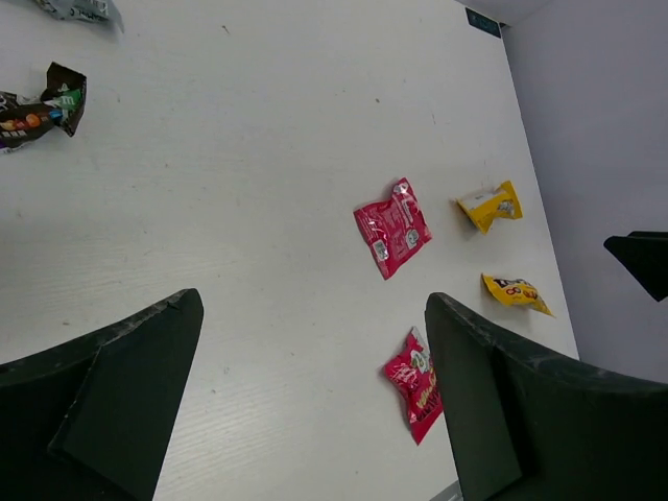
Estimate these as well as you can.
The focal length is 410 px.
Could you check if the brown packet at x=42, y=104 is closer to the camera than 10cm? No
Tell me how far into the scene point x=175, y=241 sits, measured from the camera. 34.1cm
Which is the far one, point x=525, y=273 or point x=213, y=218? Point x=525, y=273
